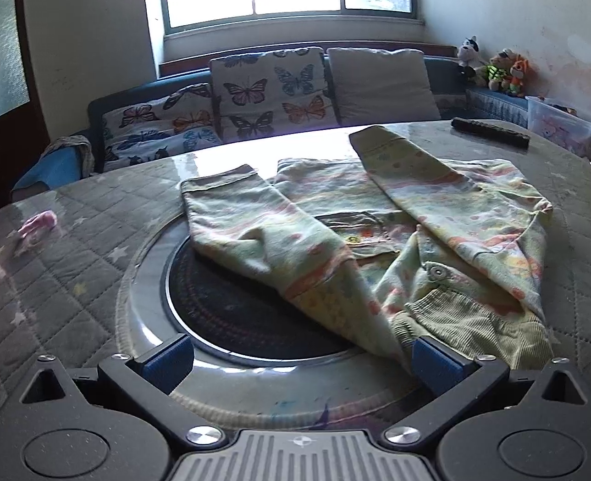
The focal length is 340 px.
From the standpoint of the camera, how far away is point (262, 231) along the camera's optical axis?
11.57 inches

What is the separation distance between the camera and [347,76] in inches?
66.75

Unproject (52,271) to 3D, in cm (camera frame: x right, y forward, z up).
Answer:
(-27.0, 30.7, -3.1)

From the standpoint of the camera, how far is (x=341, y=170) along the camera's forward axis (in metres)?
0.429

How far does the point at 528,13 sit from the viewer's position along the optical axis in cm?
130.4

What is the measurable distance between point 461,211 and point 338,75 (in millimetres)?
1638

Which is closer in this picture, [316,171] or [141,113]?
[316,171]

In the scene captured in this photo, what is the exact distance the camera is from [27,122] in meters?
1.611

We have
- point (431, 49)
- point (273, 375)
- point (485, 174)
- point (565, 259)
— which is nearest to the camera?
point (273, 375)

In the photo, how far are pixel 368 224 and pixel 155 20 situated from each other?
7.314 ft

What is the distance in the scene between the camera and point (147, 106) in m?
1.554

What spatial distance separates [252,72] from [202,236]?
5.065 feet

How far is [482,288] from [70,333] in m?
0.323

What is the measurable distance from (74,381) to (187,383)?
0.125 metres

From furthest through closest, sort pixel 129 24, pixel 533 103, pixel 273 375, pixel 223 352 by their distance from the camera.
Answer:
pixel 129 24 > pixel 533 103 > pixel 223 352 > pixel 273 375

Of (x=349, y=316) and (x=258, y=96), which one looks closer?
(x=349, y=316)

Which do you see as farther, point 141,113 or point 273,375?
point 141,113

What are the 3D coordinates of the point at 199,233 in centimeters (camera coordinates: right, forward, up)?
(-9.2, 32.1, 0.7)

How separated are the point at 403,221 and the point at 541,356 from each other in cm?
19.5

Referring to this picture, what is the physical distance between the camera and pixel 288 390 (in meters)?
0.185

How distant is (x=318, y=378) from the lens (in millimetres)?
191

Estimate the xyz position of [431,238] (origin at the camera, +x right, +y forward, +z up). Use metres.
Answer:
(0.115, 0.273, 0.002)

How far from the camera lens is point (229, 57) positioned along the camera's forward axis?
5.176 feet
